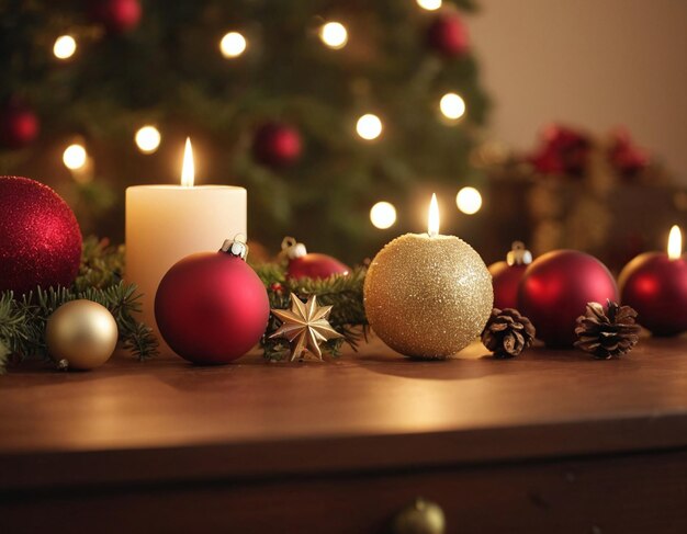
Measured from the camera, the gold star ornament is 83.8 centimetres away.
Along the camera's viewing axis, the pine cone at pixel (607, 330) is 85.5 centimetres out.
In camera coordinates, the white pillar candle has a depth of 87.4 centimetres.
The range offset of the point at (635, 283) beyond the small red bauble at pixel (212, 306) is 14.2 centimetres.
